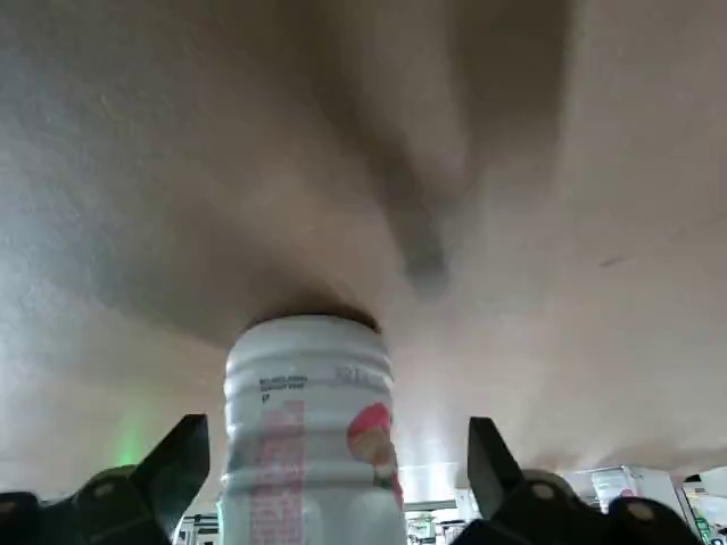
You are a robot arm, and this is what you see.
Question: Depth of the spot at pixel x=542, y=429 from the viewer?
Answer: 37.8 centimetres, roughly.

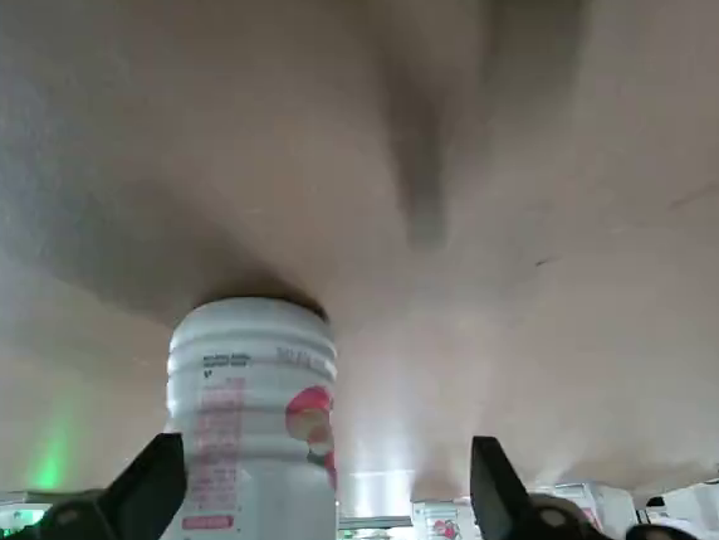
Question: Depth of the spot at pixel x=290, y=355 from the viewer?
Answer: 16.9 centimetres, roughly.

